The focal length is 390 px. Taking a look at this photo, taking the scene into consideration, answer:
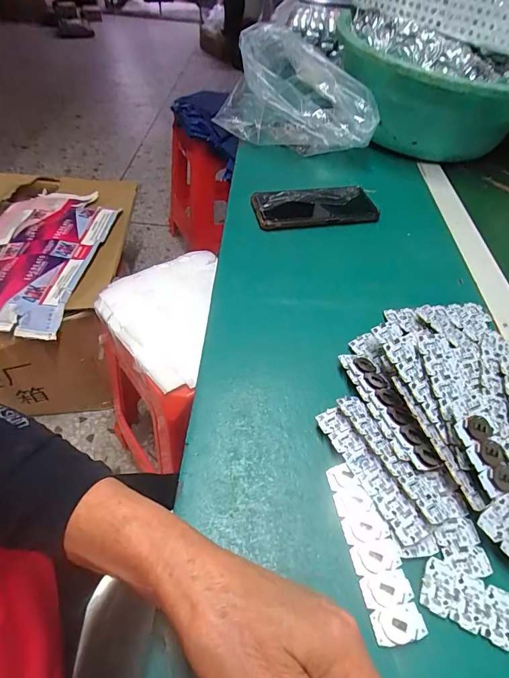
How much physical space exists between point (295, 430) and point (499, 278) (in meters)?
0.317

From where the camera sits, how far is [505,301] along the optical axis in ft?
1.395

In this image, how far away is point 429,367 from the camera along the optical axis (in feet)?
1.017

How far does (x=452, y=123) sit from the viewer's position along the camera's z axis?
58.4 centimetres

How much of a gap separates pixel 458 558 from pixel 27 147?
292.3cm

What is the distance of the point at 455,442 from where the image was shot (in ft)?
0.949

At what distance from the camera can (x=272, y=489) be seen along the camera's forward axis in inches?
11.12

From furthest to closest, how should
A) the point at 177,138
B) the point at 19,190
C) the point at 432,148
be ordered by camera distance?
the point at 177,138
the point at 19,190
the point at 432,148

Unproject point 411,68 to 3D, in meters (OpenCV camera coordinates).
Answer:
(0.214, -0.368, 0.530)

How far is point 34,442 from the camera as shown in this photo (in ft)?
0.755

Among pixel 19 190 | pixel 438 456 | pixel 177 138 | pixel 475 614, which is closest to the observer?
pixel 475 614

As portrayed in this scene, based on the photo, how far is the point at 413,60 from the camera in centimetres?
54.3

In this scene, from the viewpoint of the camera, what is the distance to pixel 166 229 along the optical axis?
179.3 centimetres

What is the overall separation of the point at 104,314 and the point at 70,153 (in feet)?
7.123

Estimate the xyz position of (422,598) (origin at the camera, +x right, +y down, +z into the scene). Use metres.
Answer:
(0.103, 0.160, 0.240)

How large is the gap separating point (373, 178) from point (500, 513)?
1.692 feet

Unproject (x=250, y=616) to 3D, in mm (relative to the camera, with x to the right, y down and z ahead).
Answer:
(-2, 116, 162)

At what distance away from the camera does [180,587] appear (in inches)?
6.72

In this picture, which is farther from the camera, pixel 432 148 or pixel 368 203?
pixel 432 148

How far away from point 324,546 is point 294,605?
97 millimetres

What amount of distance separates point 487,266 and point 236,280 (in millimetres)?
300

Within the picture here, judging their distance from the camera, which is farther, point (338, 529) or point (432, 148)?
point (432, 148)

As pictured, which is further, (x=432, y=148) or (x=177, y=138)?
(x=177, y=138)
